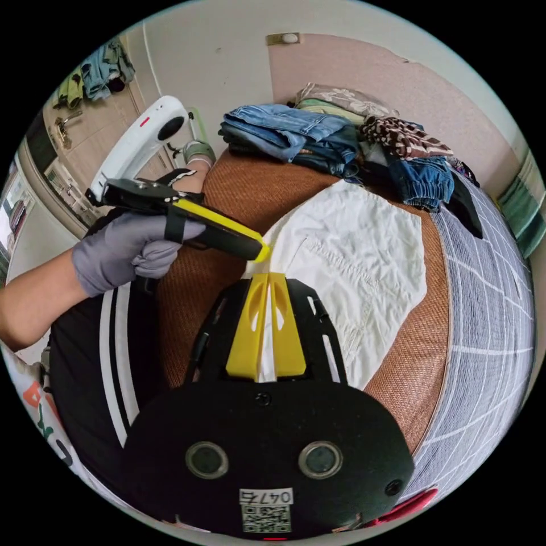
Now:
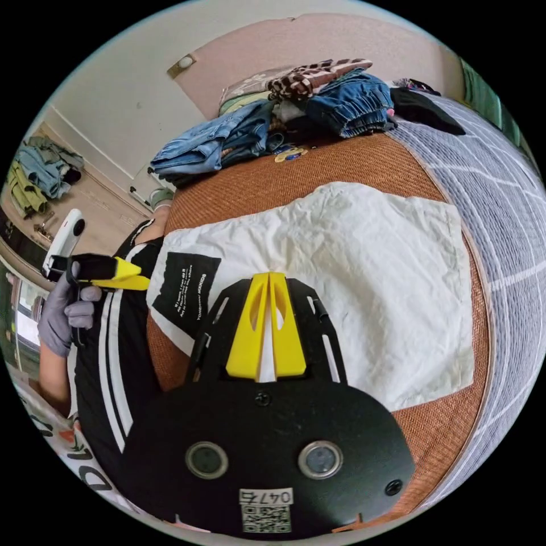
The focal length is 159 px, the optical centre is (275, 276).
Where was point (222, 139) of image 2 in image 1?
[311, 140]
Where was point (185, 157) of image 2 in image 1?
[266, 132]
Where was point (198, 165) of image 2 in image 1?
[276, 148]
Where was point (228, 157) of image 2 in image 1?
[303, 157]
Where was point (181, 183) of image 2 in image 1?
[237, 150]
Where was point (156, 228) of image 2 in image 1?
[196, 181]
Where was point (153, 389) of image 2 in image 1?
[159, 362]
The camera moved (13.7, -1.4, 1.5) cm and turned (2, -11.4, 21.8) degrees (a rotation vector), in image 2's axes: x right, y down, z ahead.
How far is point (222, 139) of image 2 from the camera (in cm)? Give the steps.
In image 1: (311, 140)
Lens distortion: too large to triangulate
Estimated depth ≈ 27.0 cm
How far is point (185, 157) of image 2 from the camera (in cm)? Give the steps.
In image 1: (266, 132)
Lens distortion: too large to triangulate
Estimated depth ≈ 30.0 cm
